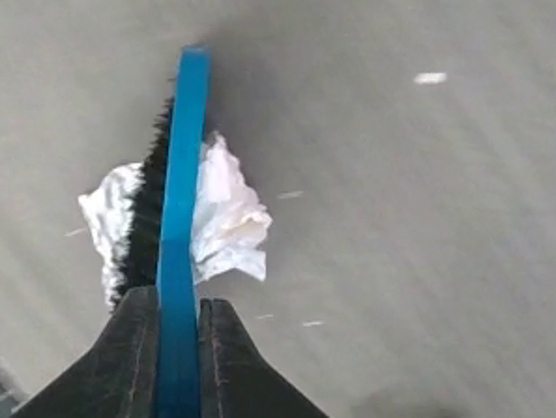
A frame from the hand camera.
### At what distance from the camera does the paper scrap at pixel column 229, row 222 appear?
Approximately 9.1in.

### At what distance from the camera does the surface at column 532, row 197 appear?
Approximately 10.7in.

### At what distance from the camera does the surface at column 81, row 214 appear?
Approximately 10.1in.

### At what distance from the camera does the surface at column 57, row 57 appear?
Approximately 9.6in.

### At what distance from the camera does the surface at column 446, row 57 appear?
Approximately 10.1in.

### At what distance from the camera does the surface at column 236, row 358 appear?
Approximately 4.1in.

